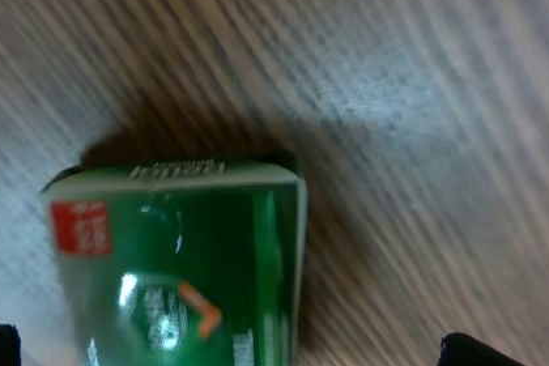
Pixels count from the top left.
the packet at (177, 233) vertical displacement from TCP boresight, wrist camera (m; use signs: + is down): -0.029
L/R offset from the fingertips to the packet (m; use signs: + is right): -0.010
